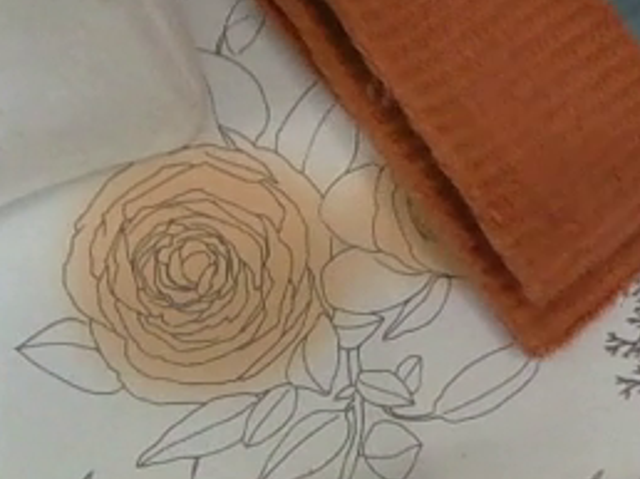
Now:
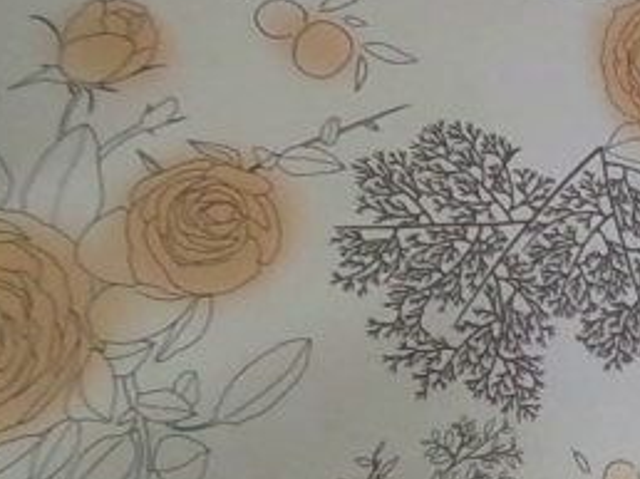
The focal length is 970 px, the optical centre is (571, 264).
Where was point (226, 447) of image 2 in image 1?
[440, 445]
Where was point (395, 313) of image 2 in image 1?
[639, 332]
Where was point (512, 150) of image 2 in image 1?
out of view
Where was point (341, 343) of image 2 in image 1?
[575, 355]
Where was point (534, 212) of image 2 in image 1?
out of view
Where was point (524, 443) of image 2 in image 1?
out of view
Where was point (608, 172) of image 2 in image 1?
out of view
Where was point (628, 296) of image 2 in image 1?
out of view
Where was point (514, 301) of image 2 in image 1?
out of view
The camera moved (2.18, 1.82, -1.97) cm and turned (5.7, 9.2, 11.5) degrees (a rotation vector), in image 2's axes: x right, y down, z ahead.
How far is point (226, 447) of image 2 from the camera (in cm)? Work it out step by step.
Same point in image 1: (440, 445)
Lens distortion: small
Without the rotation = (440, 445) rotated by (-5.7, -9.2, -11.5) degrees = (324, 595)
Disparity in y = 595 - 447 = 148 px
Pixels from centre = 595 - 264 = 331 px
Depth = (focal length * move down - pixels from centre * move ahead) / disparity = (970 * 1.82 - 331 * (-1.97)) / 148 = (1765.4 - (-652.07)) / 148 = 2417.47 / 148 = 16.3 cm
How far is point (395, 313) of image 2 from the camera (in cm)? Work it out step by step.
Same point in image 1: (639, 332)
Lens distortion: small
Without the rotation = (639, 332) rotated by (-5.7, -9.2, -11.5) degrees = (506, 430)
Disparity in y = 430 - 313 = 117 px
Pixels from centre = 430 - 264 = 166 px
Depth = (focal length * move down - pixels from centre * move ahead) / disparity = (970 * 1.82 - 166 * (-1.97)) / 117 = (1765.4 - (-327.02)) / 117 = 2092.42 / 117 = 17.9 cm
